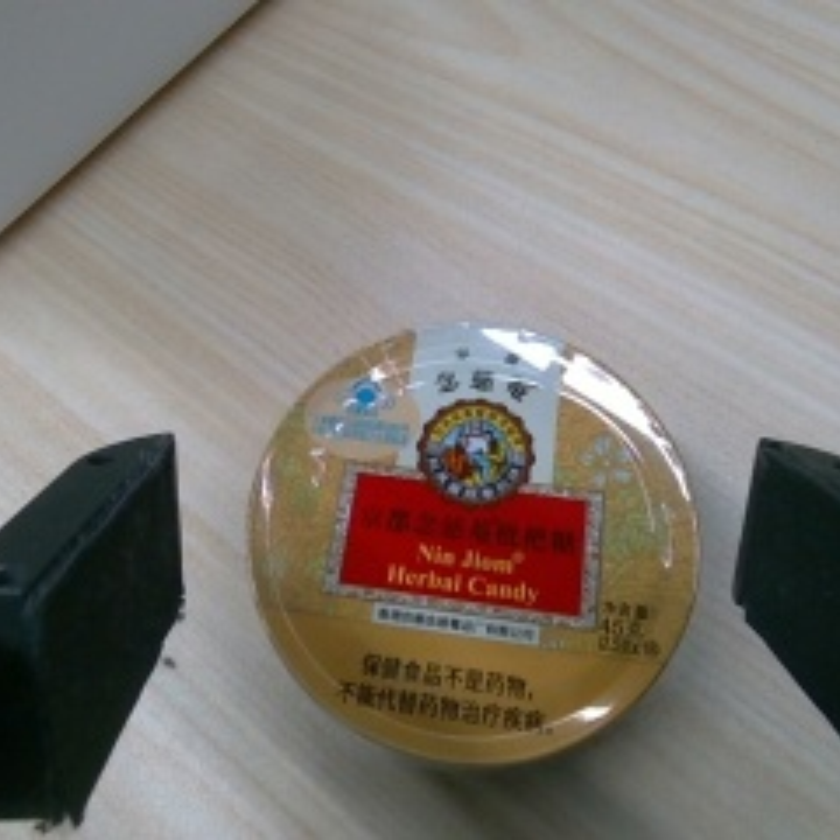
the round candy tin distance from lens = 11.7 centimetres
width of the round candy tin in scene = 6.8 centimetres
